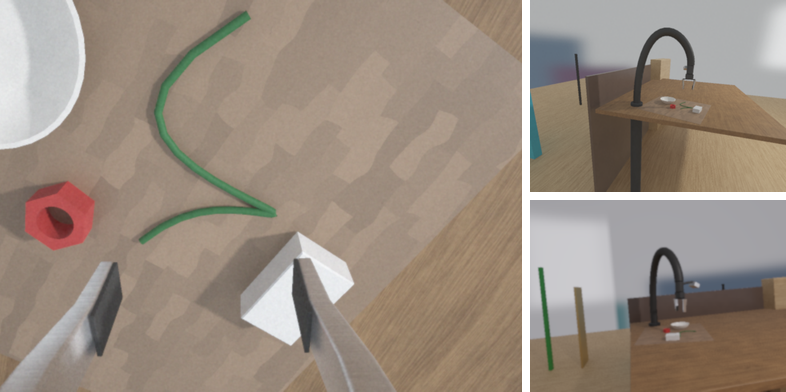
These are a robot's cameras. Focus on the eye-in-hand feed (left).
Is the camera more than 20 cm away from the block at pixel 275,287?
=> yes
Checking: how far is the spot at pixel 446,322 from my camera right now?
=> 35.2 cm
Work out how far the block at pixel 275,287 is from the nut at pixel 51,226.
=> 16.1 cm
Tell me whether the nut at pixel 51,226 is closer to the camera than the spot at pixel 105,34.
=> no
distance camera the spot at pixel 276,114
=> 26.8 cm
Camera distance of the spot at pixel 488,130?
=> 28.1 cm
